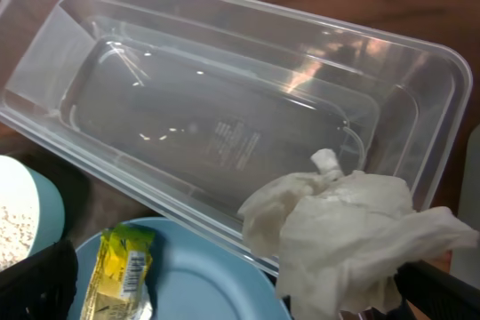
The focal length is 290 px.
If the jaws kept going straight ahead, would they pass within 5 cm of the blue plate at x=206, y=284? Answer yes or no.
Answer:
No.
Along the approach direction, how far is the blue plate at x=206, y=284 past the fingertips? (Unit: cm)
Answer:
9.9
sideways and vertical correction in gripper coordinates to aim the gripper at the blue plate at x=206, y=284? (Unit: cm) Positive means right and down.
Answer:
(-0.5, 12.0)
